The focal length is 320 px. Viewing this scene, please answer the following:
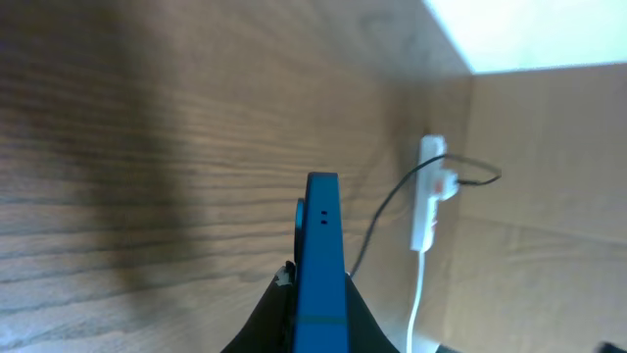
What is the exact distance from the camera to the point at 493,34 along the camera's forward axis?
623 millimetres

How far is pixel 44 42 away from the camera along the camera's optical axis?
129 mm

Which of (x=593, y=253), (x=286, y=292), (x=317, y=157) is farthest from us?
(x=593, y=253)

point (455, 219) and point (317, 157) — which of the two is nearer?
point (317, 157)

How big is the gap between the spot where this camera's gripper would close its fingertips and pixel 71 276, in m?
0.123

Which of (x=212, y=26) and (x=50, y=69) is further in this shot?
(x=212, y=26)

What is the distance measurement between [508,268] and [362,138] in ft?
2.389

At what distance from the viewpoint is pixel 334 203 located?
0.324 ft

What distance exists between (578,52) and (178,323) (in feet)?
2.882

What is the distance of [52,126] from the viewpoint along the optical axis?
0.134 metres

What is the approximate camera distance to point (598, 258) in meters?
0.737

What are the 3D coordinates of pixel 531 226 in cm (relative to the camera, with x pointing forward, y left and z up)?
(81.8, -55.7, -13.0)

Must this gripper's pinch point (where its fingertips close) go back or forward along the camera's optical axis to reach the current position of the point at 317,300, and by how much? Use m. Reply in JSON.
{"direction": "back", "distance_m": 0.025}

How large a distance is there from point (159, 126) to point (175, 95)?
2.0 cm

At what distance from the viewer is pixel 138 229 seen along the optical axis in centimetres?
16.8

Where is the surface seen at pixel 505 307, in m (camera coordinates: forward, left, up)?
(0.861, -0.515, -0.356)

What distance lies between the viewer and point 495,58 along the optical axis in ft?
2.469

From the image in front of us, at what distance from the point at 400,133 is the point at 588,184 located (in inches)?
23.21

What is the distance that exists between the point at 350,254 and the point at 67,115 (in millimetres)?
308

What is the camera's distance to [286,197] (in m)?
0.269

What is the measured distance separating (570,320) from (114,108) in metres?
1.024

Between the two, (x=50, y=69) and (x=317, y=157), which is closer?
(x=50, y=69)

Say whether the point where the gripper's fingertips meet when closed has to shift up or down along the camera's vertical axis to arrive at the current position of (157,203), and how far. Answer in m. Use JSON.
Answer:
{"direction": "up", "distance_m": 0.019}

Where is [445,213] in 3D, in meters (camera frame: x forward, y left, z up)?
(0.781, -0.317, -0.090)

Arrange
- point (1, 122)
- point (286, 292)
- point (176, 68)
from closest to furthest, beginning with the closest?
point (286, 292)
point (1, 122)
point (176, 68)

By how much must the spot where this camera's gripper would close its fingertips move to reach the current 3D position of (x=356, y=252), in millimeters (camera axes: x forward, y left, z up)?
(297, -50, -59)

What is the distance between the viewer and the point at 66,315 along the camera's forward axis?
145 mm
